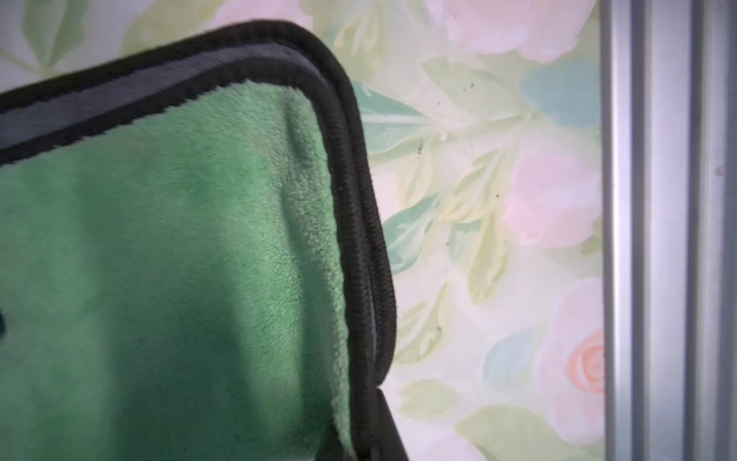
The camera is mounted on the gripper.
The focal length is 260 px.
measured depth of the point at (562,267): 4.9 inches
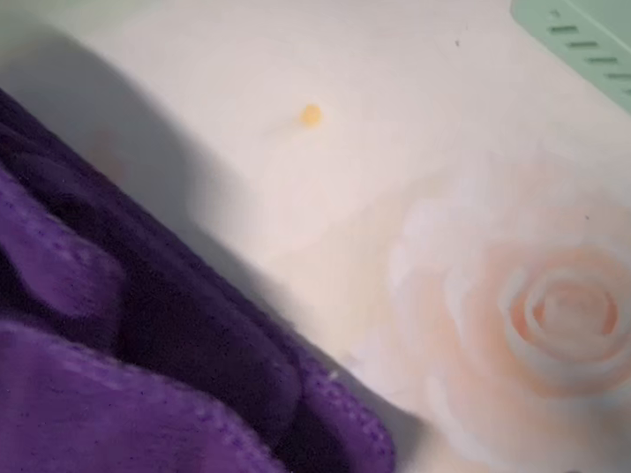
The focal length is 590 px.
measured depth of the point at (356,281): 6.5 inches
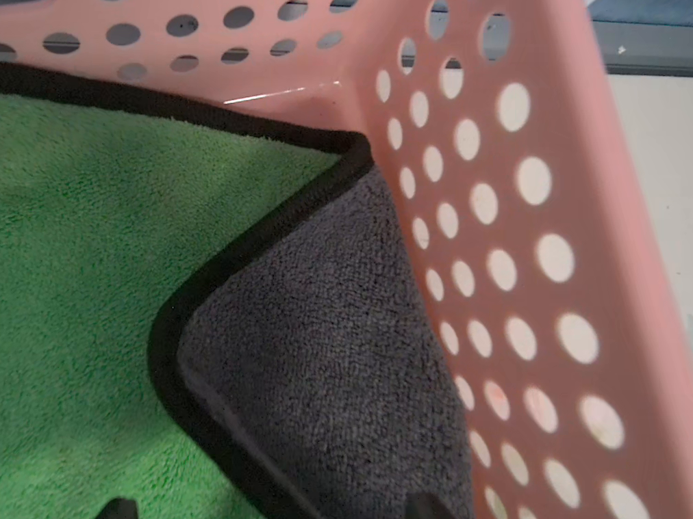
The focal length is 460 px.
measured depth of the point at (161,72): 5.1 inches
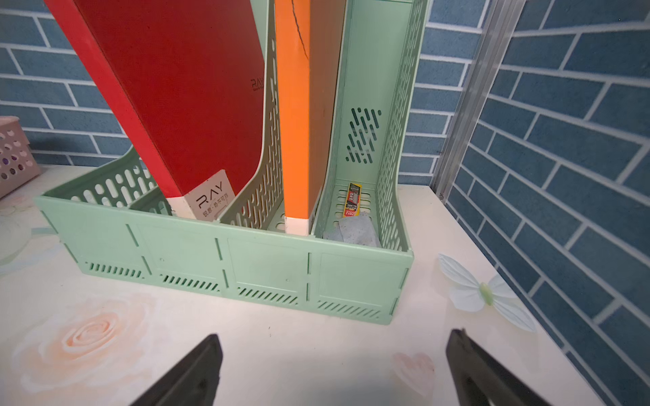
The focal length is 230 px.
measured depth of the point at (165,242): 8.1 inches
